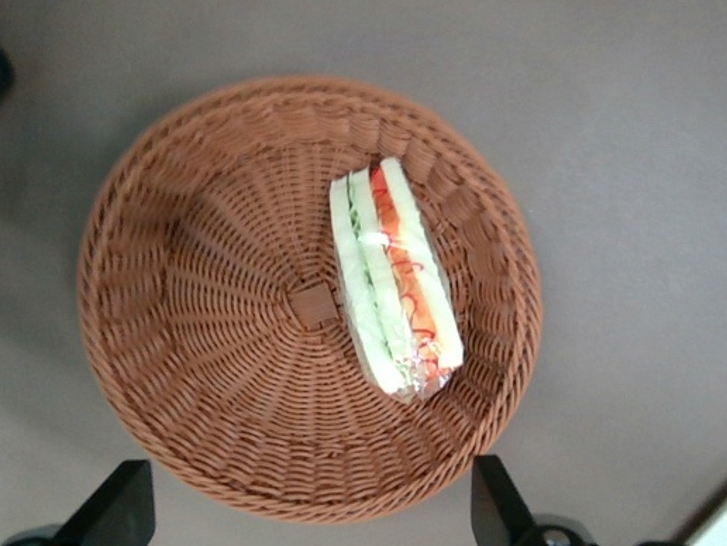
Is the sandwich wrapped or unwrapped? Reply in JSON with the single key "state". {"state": "wrapped"}
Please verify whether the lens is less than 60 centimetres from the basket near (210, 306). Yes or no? yes
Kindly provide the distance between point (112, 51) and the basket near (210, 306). 18.3 centimetres
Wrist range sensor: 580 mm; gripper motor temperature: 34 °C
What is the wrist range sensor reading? The wrist range sensor reads 580 mm.
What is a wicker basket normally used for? Holding or carrying things
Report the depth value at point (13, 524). 45.8 centimetres
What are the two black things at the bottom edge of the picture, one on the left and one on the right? The gripper's fingers
